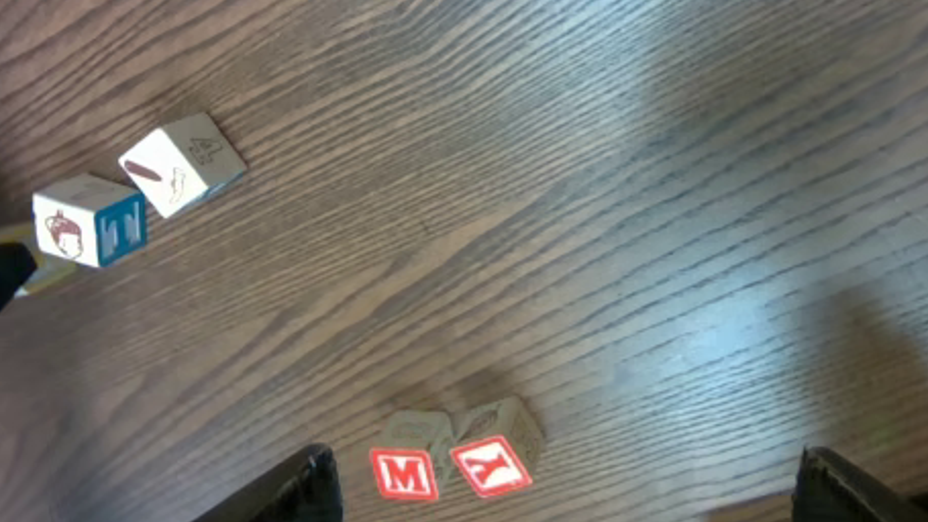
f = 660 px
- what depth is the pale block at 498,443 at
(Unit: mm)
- The camera is 299 mm from the pale block at 498,443.
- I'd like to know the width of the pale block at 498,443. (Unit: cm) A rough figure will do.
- The pale block at 498,443: about 4 cm.
